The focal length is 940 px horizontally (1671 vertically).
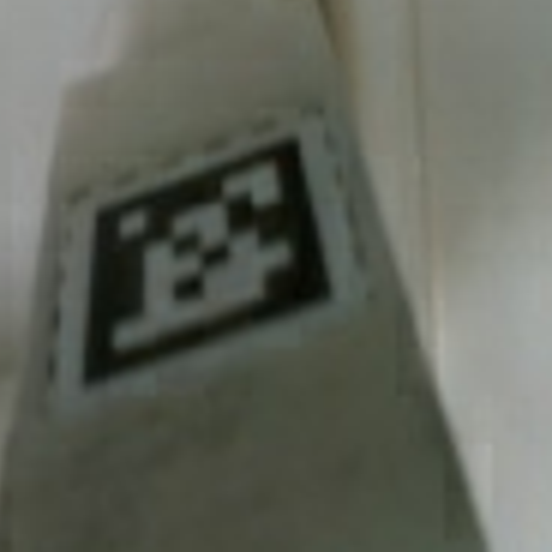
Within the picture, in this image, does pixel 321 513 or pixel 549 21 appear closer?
pixel 321 513

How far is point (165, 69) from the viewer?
108 millimetres

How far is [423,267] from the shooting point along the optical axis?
0.411 feet

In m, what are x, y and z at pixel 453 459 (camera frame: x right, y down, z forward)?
(0.011, 0.006, 0.063)

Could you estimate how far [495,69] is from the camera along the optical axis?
0.120m

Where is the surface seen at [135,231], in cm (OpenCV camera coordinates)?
(-1.3, -0.2, 8.8)

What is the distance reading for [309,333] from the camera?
72 millimetres

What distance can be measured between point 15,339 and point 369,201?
0.084 m

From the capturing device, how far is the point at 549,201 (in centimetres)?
12.5

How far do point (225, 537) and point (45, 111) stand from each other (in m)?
0.090

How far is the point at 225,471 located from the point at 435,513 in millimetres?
14

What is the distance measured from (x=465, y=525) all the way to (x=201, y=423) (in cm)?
1.9

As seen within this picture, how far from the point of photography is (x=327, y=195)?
0.085 m

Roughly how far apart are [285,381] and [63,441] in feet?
0.055

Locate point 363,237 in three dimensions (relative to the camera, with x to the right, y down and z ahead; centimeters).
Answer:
(0.7, -0.2, 7.9)

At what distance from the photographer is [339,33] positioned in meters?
0.122

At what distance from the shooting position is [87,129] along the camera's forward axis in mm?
103

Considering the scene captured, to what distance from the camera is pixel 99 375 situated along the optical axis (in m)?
0.075

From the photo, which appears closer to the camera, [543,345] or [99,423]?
[99,423]

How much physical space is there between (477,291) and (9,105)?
69 millimetres
